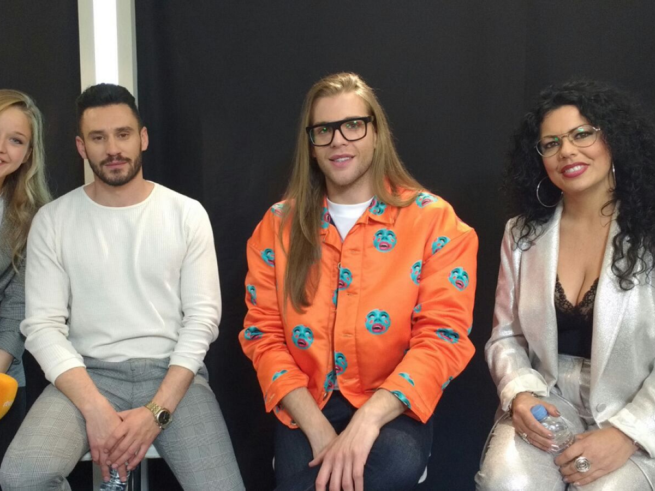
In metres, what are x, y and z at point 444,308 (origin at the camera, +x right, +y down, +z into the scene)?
(0.34, 0.18, 1.98)

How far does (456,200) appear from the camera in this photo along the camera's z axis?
2660 mm

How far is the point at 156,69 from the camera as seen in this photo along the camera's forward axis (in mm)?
2607

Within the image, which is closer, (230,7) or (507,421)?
(507,421)

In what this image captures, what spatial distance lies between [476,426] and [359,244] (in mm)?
1105

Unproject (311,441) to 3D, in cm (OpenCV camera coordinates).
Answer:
(-5, 55, 189)

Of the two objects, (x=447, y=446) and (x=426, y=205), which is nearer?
(x=426, y=205)

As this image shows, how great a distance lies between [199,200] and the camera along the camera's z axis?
2.66 metres

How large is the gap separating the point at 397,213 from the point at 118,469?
114 cm

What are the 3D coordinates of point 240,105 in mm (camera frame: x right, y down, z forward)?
(-339, -548, 2610)

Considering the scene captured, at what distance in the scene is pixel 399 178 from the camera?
2.17 meters

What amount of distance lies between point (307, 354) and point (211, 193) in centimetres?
91

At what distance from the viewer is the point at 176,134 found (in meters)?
2.63

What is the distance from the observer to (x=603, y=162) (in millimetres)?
1988

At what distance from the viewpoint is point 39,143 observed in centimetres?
238

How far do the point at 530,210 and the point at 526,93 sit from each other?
664 mm

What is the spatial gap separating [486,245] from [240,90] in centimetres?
114

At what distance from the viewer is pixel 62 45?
2601mm

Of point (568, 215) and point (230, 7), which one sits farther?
point (230, 7)

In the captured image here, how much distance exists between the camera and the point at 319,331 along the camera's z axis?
80.0 inches

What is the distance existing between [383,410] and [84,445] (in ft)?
3.00
